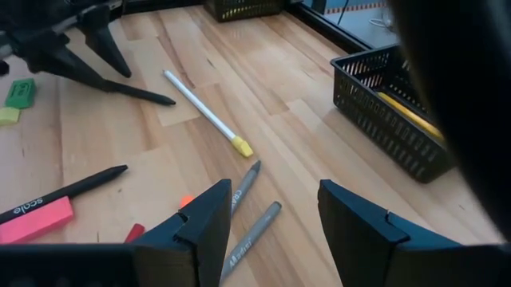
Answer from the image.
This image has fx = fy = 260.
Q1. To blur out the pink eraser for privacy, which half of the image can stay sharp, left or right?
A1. Right

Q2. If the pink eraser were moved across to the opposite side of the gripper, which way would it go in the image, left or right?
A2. Right

